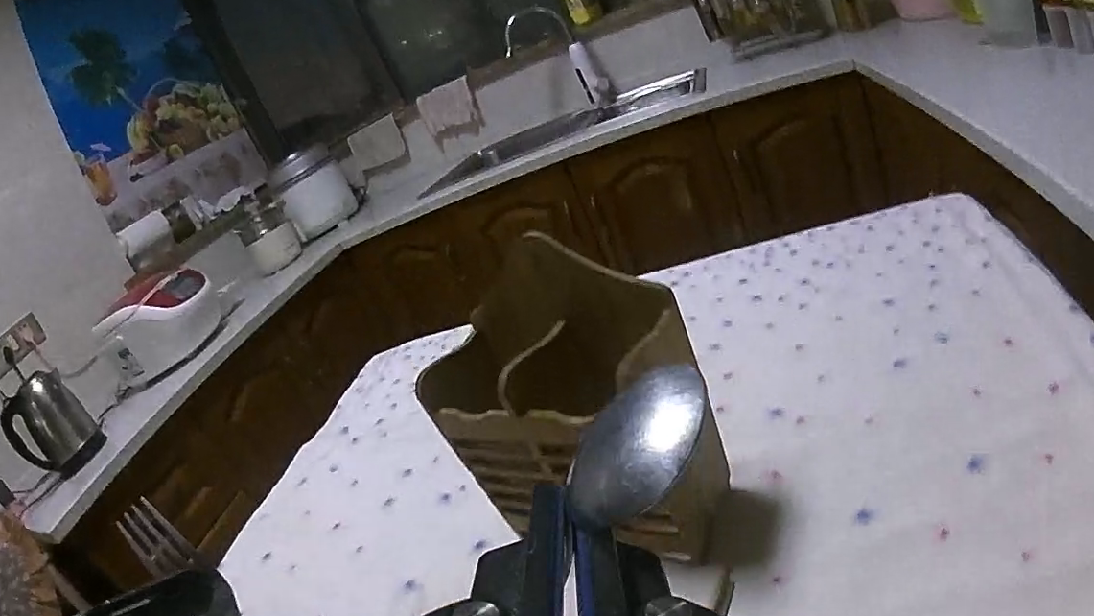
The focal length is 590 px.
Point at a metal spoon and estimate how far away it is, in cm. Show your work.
Location: (641, 445)
Edges: (575, 515), (702, 380)
Size in pixels = sqrt((702 - 575)^2 + (515 - 380)^2) = 185 px
Actual size ≈ 3.5 cm
Distance from the camera = focal length * actual size / size in pixels = 590 * 3.5 / 185 = 11.2 cm
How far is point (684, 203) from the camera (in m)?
1.322
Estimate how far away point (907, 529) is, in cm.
26.1
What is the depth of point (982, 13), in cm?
71.7
